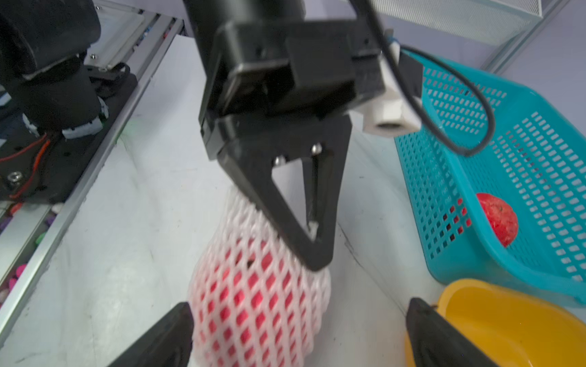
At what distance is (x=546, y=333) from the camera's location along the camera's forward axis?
204 millimetres

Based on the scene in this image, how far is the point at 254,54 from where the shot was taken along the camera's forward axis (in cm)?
6.8

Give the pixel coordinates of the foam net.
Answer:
[256, 318]

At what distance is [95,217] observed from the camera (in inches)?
8.47

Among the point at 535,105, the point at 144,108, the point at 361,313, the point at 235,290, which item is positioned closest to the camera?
the point at 235,290

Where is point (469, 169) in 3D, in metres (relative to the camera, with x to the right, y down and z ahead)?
(0.307, -0.023, 0.391)

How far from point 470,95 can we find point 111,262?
550 mm

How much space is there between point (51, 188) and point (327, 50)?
27.3 centimetres

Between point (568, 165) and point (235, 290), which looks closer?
point (235, 290)

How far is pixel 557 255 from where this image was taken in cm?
29.9

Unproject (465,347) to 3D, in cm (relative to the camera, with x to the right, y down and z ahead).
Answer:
(5.1, 4.5, 6.7)

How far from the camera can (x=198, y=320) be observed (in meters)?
0.122

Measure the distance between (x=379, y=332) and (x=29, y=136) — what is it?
390 millimetres

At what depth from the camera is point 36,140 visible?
232 mm

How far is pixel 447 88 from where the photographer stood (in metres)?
0.394

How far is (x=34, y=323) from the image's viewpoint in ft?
0.546

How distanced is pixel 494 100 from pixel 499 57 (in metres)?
0.235

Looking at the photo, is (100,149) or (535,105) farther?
(535,105)
